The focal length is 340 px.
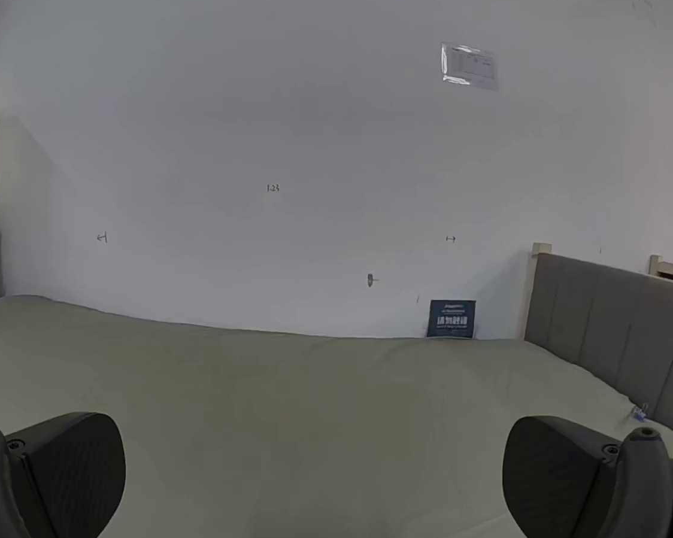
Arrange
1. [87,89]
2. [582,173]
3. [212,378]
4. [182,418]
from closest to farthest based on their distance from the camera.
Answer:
[182,418]
[212,378]
[87,89]
[582,173]

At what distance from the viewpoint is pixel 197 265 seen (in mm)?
1098

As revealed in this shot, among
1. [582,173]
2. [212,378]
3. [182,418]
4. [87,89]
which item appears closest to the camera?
[182,418]

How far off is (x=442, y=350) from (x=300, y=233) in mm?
585

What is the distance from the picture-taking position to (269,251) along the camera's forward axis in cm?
110.7

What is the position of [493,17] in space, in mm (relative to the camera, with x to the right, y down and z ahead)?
(636, -976, 1010)

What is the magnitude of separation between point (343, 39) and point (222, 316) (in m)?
1.058

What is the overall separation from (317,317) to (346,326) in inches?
4.09

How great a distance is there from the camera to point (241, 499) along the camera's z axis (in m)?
0.387

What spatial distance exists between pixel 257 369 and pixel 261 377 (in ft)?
0.144

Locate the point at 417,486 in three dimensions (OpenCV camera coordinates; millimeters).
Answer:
(124, 327, 438)

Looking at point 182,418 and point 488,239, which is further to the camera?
point 488,239

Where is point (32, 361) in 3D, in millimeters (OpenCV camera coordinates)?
(-738, 240, 594)

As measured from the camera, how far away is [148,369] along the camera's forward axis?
0.712 m

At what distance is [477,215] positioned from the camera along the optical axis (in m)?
1.135

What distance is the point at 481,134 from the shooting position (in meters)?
1.089

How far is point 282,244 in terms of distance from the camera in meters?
1.106

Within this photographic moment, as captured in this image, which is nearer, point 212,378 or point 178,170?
point 212,378

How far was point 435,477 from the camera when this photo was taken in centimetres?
45.6

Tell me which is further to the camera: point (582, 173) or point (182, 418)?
point (582, 173)

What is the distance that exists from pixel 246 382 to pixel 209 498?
36.0 centimetres

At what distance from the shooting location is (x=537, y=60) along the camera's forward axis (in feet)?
3.441

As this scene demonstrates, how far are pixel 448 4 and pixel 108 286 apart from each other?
1679 mm
